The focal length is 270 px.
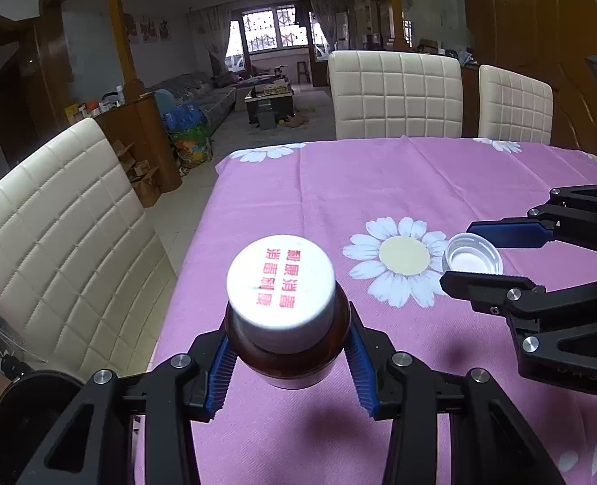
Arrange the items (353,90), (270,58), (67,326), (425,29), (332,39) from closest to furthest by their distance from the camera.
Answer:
(67,326) → (353,90) → (425,29) → (332,39) → (270,58)

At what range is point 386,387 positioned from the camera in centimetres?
6.7

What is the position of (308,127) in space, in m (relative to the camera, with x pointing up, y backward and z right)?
(1.335, -2.954, 0.123)

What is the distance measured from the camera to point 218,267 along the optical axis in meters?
0.307

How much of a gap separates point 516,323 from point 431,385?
5.8 cm

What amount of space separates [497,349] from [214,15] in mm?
6310

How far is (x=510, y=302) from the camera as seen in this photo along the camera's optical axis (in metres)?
0.088

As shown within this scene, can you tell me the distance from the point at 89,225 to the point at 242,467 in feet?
1.540

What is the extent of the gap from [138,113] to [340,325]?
7.431 feet

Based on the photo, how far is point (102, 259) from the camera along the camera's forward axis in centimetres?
42.2

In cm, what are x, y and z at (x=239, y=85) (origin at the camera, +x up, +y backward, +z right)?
(283.1, -422.3, -105.0)

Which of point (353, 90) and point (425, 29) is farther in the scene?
point (425, 29)

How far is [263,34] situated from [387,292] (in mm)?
6132

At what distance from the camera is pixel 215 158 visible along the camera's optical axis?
2550 millimetres

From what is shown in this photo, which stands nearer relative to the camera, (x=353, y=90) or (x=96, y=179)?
(x=96, y=179)

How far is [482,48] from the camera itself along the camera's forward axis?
1368 mm

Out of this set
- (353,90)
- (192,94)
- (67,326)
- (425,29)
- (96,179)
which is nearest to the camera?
(67,326)

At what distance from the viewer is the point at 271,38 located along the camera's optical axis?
4.523 metres

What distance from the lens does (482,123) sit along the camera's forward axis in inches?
25.31

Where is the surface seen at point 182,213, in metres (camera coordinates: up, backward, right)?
(0.208, -1.841, -0.846)

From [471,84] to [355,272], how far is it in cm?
212.2

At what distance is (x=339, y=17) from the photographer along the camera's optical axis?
12.810ft

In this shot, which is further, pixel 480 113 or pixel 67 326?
pixel 480 113
